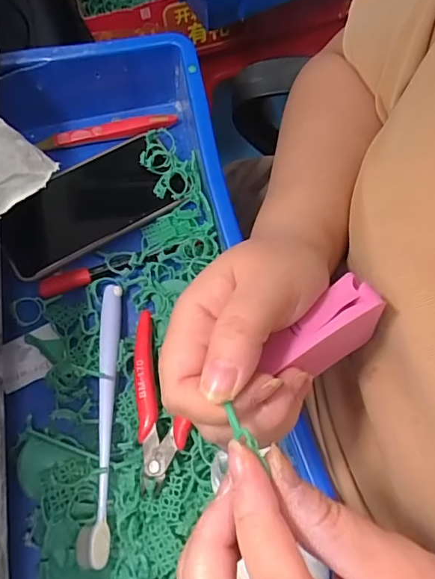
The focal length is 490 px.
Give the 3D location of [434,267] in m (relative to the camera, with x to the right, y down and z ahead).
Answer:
(0.096, -0.011, 0.221)

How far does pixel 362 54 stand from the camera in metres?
0.308

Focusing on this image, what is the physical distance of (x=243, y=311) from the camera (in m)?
0.186

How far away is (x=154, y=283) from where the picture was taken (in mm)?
387

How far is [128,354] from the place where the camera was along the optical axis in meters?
0.360

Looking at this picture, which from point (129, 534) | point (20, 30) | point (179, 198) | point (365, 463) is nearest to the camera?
point (365, 463)

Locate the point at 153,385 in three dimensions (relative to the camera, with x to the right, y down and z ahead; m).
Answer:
(-0.045, 0.067, 0.347)

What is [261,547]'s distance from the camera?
0.152m

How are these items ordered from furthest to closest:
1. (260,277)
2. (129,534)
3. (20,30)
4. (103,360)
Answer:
1. (20,30)
2. (103,360)
3. (129,534)
4. (260,277)

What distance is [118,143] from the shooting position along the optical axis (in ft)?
1.398

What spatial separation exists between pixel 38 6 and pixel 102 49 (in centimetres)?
64.6

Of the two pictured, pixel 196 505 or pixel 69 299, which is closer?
pixel 196 505

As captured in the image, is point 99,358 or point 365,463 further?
point 99,358

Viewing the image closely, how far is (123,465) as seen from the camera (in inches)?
13.08

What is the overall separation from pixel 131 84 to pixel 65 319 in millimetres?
218

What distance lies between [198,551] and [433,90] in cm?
21.5

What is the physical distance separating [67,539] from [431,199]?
11.41 inches

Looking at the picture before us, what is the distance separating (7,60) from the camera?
0.366 meters

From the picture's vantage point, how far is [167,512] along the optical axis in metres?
0.316

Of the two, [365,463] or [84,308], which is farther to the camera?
[84,308]

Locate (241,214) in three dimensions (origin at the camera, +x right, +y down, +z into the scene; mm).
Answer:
(21, -69, 440)

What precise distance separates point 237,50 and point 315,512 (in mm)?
645

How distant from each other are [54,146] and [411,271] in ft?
1.067
